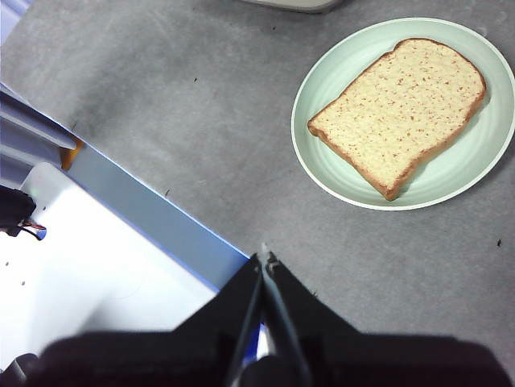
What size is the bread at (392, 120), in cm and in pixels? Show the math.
Real span: about 14.1 cm
Endpoints: (349, 162), (461, 55)
Apparent span = sqrt((461 - 349)^2 + (162 - 55)^2) = 155 px
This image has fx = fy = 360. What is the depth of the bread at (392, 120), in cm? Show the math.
Depth = focal length * real span / apparent span = 360 * 14.1 / 155 = 32.7 cm
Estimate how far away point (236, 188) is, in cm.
40.8
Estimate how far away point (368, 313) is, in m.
0.319
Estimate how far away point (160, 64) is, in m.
0.515
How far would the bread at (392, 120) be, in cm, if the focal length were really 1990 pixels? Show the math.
Depth = focal length * real span / apparent span = 1990 * 14.1 / 155 = 181.0 cm
